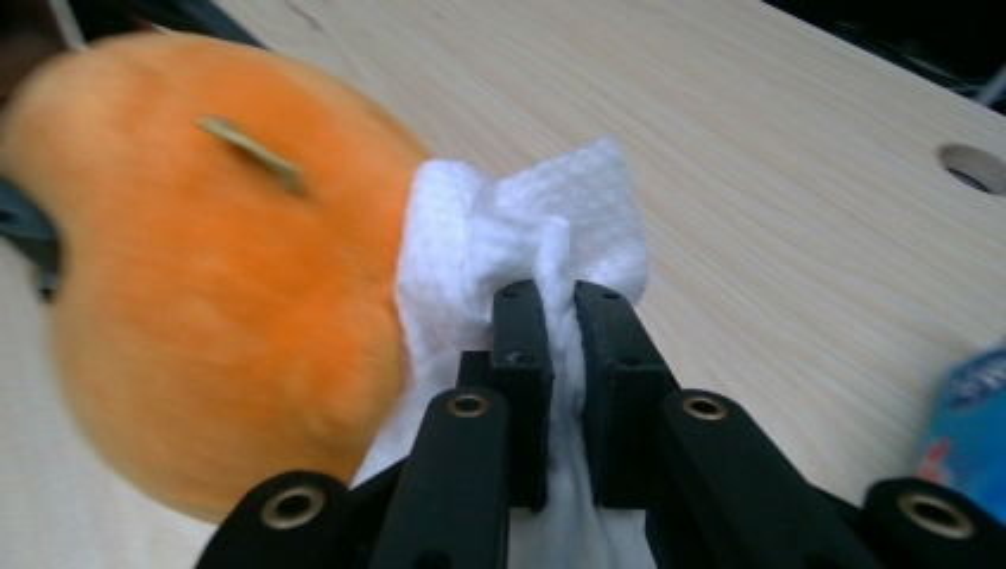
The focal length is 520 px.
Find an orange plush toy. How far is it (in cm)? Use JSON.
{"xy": [231, 390], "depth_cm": 11.1}
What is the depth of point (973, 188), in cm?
30.6
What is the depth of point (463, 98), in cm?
31.0
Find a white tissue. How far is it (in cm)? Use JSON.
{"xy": [542, 226], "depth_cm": 11.6}
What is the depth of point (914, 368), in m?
0.221
